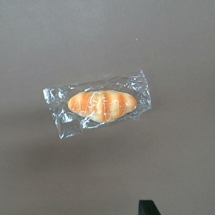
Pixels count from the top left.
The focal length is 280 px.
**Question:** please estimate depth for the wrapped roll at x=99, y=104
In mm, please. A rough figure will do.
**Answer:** roughly 552 mm

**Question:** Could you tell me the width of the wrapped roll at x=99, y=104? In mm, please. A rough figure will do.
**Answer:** roughly 64 mm

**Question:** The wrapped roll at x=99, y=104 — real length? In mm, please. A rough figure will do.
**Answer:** roughly 135 mm

